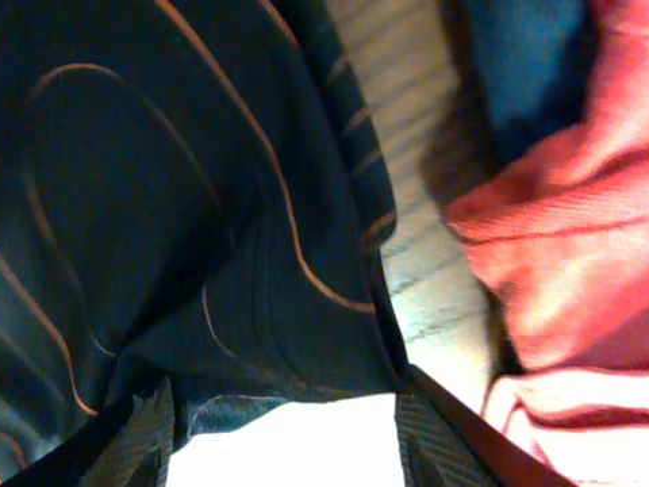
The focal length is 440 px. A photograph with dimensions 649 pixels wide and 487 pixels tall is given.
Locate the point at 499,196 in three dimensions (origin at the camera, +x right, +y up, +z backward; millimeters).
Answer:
(31, 8, -82)

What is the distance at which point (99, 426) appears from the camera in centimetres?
6.4

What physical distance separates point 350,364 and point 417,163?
47 mm

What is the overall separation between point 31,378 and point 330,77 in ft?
0.31

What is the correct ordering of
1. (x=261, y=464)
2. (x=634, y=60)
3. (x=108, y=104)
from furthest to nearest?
(x=261, y=464), (x=108, y=104), (x=634, y=60)

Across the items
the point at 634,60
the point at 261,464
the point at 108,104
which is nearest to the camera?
the point at 634,60

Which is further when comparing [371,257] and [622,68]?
[371,257]

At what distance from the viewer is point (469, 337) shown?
10.8cm

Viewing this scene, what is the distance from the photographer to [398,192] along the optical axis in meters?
0.09

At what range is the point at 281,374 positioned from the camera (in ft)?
0.33

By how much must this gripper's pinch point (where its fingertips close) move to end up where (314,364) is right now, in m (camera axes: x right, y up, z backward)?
(0.007, 0.007, -0.006)

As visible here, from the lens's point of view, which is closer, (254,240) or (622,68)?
(622,68)

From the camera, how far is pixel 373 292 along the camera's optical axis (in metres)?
0.10

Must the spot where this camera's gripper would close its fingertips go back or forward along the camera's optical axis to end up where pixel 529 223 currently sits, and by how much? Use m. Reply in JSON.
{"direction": "back", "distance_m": 0.019}

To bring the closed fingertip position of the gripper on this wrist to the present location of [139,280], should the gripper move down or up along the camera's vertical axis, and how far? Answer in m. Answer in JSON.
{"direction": "up", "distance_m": 0.026}

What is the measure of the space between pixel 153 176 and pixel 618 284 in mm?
87

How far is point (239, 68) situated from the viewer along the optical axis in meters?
0.08

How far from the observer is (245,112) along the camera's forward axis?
0.08 meters

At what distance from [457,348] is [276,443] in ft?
0.16

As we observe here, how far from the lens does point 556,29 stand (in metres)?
0.06

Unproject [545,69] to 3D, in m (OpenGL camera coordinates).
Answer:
(0.032, 0.026, -0.068)

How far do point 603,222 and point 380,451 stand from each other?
0.08 m

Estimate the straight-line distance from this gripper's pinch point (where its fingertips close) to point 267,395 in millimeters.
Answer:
9

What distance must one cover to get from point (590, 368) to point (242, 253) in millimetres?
70

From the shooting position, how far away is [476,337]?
108mm

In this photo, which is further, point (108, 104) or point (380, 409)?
point (380, 409)

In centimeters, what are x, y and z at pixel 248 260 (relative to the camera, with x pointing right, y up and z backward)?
(-1.6, -0.4, -9.3)
